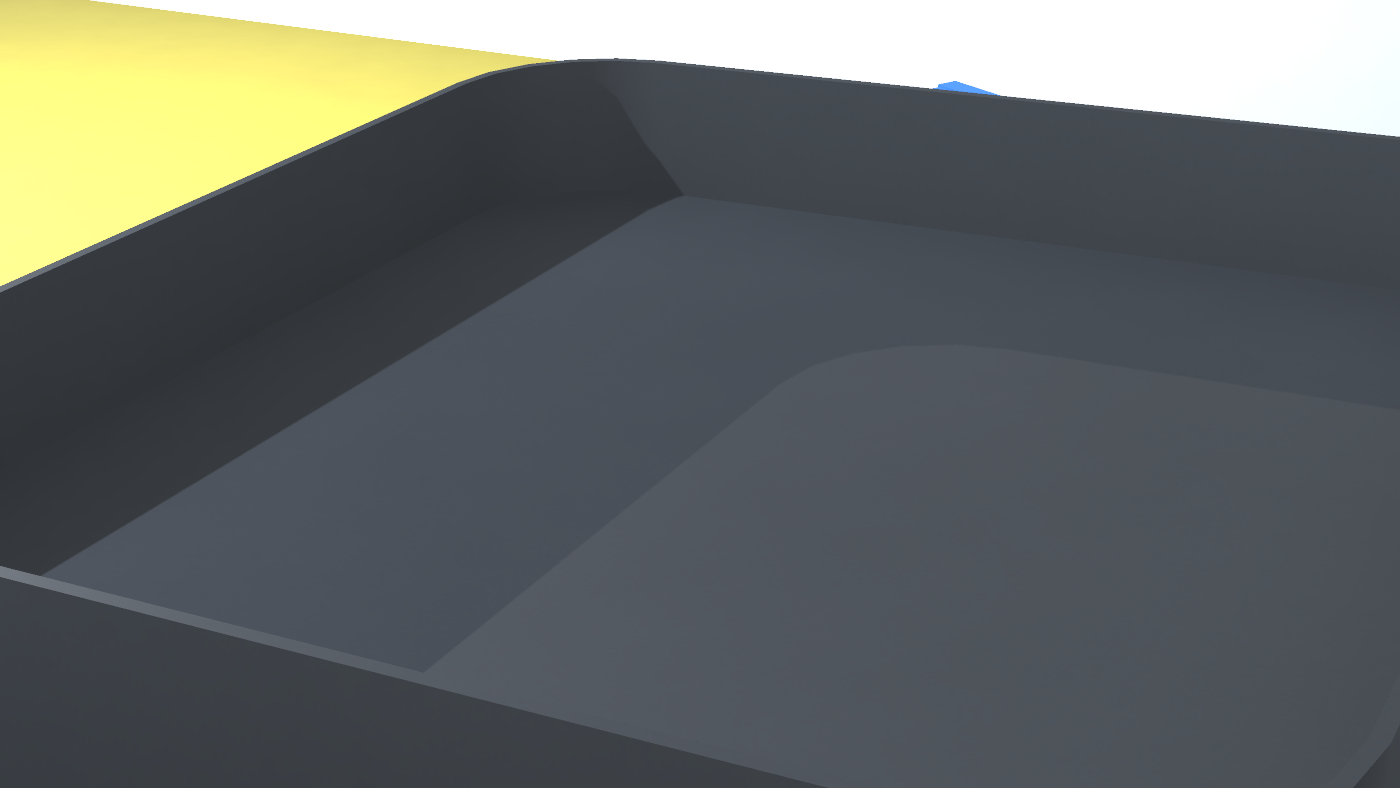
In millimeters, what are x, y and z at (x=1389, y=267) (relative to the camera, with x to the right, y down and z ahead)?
(122, -22, 401)

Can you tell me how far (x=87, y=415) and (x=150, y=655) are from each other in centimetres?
12.5

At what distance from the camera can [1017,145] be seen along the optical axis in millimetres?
426

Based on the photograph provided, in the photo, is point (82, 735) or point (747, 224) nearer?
point (82, 735)

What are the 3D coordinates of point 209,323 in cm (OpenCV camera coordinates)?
(-8.4, -1.2, 38.8)

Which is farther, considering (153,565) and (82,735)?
(153,565)

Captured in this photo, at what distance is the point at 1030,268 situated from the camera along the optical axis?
0.419 m

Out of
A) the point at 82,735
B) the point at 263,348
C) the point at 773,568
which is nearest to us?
the point at 82,735

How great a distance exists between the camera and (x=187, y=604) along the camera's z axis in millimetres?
306

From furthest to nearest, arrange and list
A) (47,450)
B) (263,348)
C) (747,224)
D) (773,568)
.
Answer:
(747,224), (263,348), (47,450), (773,568)

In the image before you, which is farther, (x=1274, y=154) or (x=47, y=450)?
(x=1274, y=154)

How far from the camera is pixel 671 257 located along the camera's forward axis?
0.430 meters

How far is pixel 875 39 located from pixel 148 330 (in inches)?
93.92

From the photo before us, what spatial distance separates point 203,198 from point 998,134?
0.486 ft

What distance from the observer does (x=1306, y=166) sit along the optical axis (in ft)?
1.318

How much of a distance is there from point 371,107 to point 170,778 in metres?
2.579

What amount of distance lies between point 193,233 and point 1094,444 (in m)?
0.154

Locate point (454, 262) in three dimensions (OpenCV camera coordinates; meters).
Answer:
(-0.047, -0.025, 0.432)

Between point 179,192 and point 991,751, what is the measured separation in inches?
91.05

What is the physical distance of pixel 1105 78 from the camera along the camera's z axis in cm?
256.6

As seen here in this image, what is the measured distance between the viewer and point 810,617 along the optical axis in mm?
297

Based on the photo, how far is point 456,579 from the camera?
0.311m

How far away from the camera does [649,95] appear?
18.12 inches
